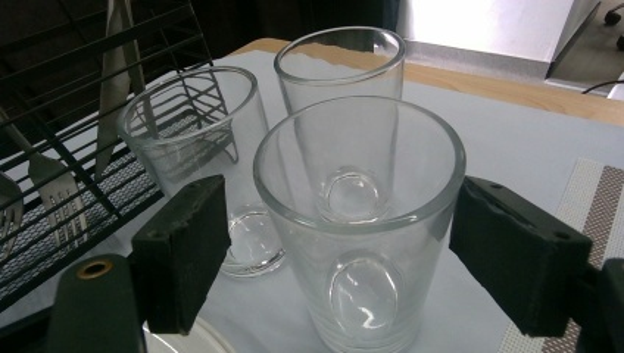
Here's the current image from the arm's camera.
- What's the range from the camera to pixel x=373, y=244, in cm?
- Approximately 8.1cm
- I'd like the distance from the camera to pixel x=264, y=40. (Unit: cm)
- Approximately 53.7cm
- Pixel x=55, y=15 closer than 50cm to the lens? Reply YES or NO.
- NO
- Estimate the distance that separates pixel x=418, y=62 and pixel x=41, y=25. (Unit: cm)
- Approximately 163.7cm
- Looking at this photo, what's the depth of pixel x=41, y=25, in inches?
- Approximately 33.4in
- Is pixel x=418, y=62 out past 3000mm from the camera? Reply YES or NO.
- NO
